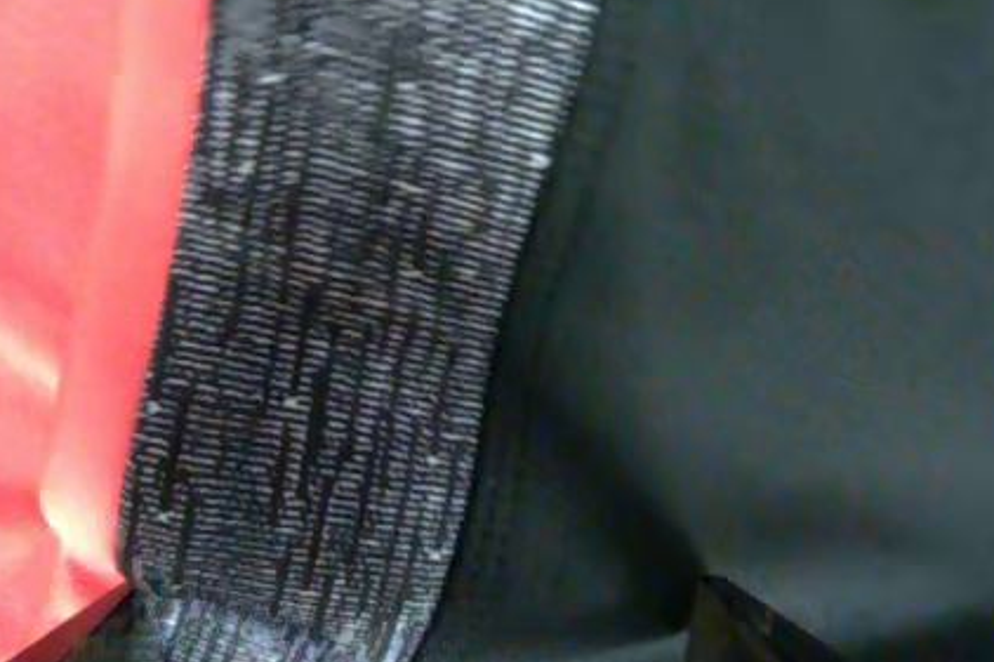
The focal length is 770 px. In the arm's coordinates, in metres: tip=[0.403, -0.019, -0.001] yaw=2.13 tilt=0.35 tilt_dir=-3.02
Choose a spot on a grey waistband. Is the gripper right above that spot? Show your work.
Grey waistband: pixel (356, 279)
Spot straight below the gripper: (413, 597)
Gap right in the image ≈ -0.008 m
Gap up in the image ≈ 0.042 m
Image right, in the arm's axes = (cos(yaw), sin(yaw)) = (cos(2.13), sin(2.13)) = (-0.531, 0.848)
Image up, in the arm's axes = (-sin(yaw), cos(yaw)) = (-0.848, -0.531)
Move = gap right × image right + gap up × image up = -0.008 × (-0.531, 0.848) + 0.042 × (-0.848, -0.531) = (-0.031, -0.029) m
Target = tip + move = (0.403, -0.019) + (-0.031, -0.029) = (0.372, -0.048) m
Distance to move = √((-0.031)² + (-0.029)²) = 0.042 m
Lined up (within 0.02 m)? 0.042 ≥ 0.02, so no
